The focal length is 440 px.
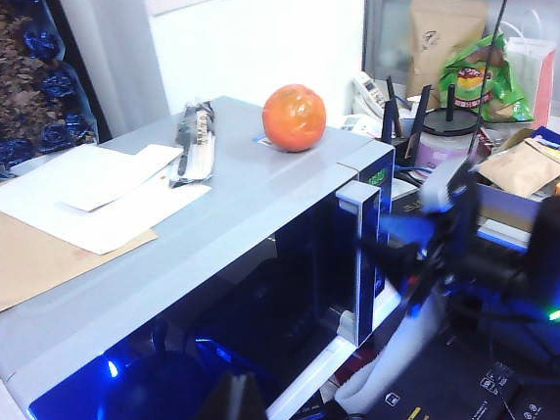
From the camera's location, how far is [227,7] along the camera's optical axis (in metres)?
0.813

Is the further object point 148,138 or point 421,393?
point 421,393

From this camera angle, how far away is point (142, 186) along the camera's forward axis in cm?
48.7

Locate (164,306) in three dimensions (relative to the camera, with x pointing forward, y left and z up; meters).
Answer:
(0.344, 0.089, -0.075)

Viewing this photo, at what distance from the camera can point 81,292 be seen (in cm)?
36.0

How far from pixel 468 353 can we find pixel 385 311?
0.799 feet

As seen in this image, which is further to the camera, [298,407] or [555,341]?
[555,341]

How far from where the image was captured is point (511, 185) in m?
0.798

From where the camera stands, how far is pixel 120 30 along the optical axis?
0.791 metres

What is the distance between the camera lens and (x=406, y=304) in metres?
0.399

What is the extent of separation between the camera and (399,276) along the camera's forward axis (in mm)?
439

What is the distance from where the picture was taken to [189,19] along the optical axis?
766 millimetres

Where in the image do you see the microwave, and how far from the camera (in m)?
(156, 251), 0.398 m

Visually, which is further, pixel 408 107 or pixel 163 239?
pixel 408 107

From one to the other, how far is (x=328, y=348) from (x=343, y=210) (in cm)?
23.0

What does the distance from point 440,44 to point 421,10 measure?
106mm

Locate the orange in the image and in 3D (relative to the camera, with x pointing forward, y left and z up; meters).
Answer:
(294, 118), at (0.493, -0.016, 0.102)

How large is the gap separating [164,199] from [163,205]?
1.0cm

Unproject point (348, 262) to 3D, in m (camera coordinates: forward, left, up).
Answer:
(0.520, -0.080, -0.062)
